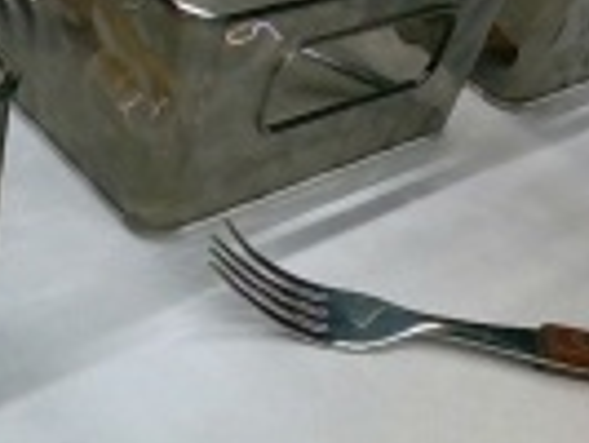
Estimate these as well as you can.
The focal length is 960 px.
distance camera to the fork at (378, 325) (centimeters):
29
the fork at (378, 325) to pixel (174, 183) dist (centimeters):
7
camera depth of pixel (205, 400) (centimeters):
25
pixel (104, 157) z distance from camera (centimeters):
29
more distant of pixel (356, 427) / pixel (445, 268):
pixel (445, 268)
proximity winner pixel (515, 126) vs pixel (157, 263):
pixel (157, 263)
